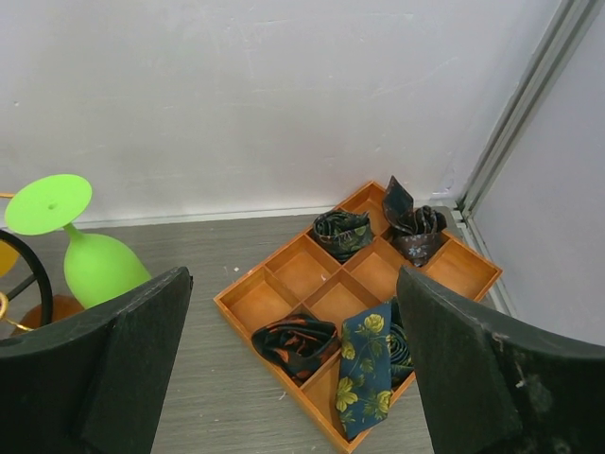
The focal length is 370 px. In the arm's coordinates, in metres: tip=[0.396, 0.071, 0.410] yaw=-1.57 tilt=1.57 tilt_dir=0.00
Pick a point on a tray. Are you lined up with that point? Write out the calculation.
Tray: at (299, 279)
Going straight down, the gripper lands at: (296, 452)
Gap right in the image ~ 0.003 m
Gap up in the image ~ 0.239 m
Image right, in the arm's axes = (cos(yaw), sin(yaw)) = (cos(-1.57), sin(-1.57)) = (0.001, -1.000)
Image up, in the arm's axes = (-sin(yaw), cos(yaw)) = (1.000, 0.001)
Move = gap right * image right + gap up * image up = 0.003 * (0.001, -1.000) + 0.239 * (1.000, 0.001) = (0.239, -0.003) m
Goal = tip + move = (0.396, 0.071) + (0.239, -0.003) = (0.635, 0.068) m
Length of the move = sqrt(0.239**2 + (-0.003)**2) = 0.239 m
Lined up (within 0.02 m)? 0.239 >= 0.02, so no
